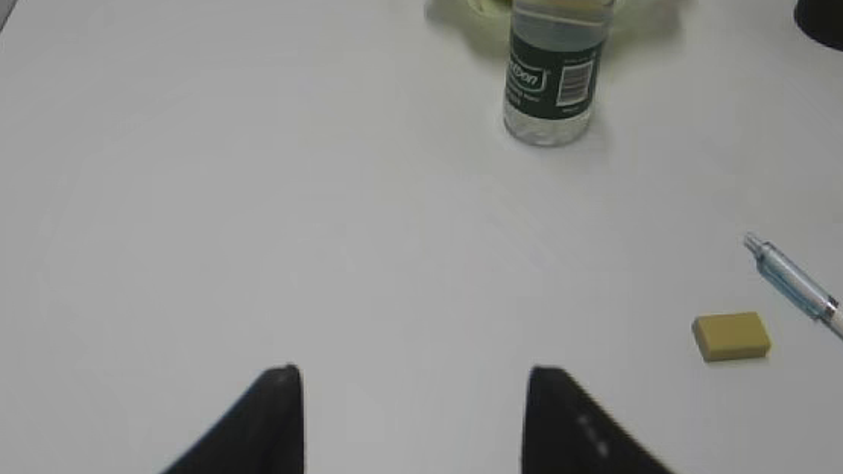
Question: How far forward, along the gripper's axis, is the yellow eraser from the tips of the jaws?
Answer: Something like 241 millimetres.

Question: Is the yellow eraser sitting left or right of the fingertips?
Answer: Pretty sure it's right.

